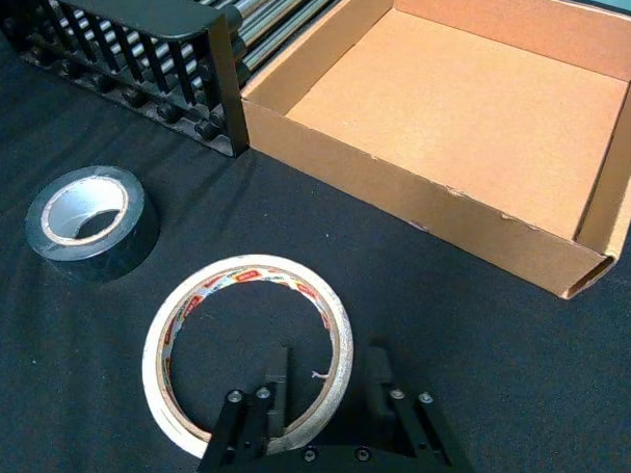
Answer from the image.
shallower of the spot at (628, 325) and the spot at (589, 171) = The spot at (628, 325).
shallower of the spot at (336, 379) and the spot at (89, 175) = The spot at (336, 379).
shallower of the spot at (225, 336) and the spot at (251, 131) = The spot at (225, 336).
